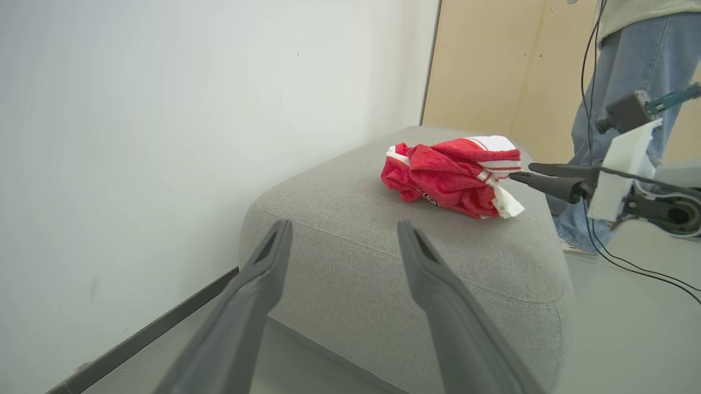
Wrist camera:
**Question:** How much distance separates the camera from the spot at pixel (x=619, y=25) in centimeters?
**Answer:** 69.2 centimeters

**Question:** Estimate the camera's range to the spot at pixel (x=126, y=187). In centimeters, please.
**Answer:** 48.0 centimeters

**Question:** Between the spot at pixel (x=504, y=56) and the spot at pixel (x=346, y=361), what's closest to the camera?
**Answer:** The spot at pixel (x=346, y=361)

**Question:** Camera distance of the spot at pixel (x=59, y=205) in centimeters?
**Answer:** 39.9 centimeters

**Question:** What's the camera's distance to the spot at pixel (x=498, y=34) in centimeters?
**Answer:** 130.9 centimeters

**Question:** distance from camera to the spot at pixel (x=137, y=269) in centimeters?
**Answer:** 53.5 centimeters

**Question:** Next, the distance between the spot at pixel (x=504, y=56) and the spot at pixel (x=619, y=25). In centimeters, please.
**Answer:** 67.2 centimeters

